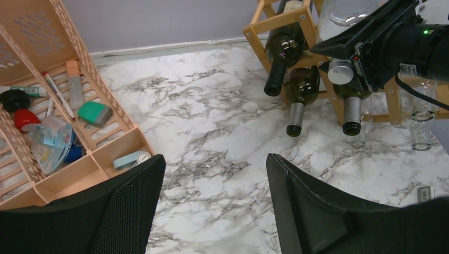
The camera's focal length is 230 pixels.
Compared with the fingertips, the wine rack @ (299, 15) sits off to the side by 13.1 cm right.
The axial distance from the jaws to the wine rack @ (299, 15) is 30.5 cm.
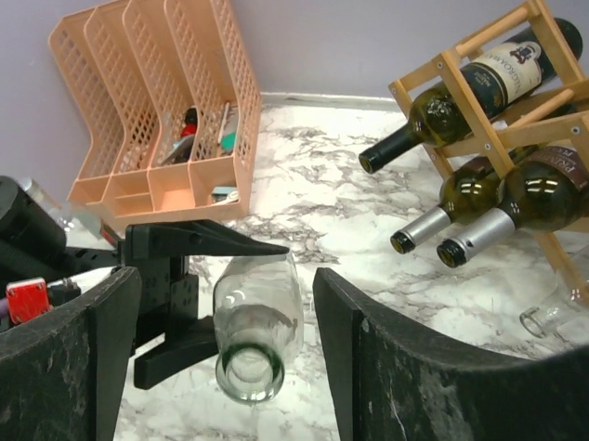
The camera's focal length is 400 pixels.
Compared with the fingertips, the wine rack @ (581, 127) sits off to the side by 28.5 cm right.
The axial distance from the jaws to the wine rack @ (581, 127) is 19.2 cm.
